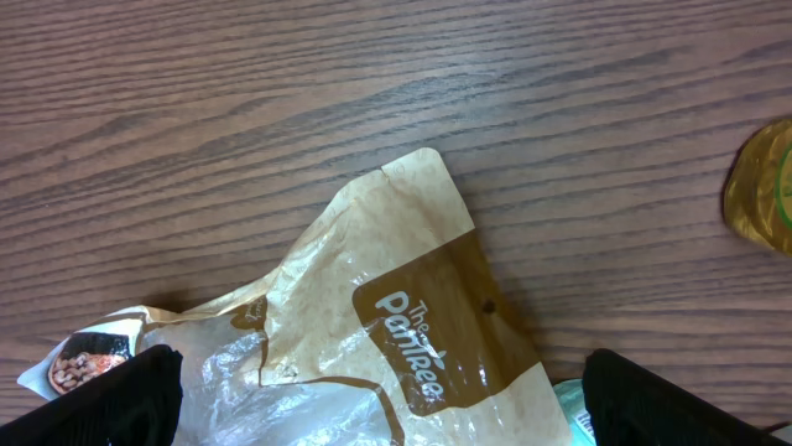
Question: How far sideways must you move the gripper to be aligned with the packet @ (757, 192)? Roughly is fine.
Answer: 0.15 metres right

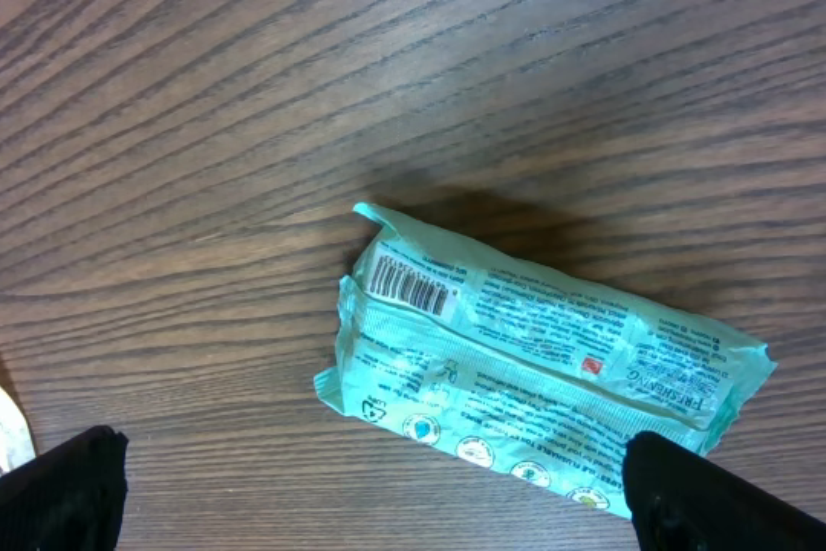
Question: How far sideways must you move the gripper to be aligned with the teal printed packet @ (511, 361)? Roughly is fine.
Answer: 0.04 metres right

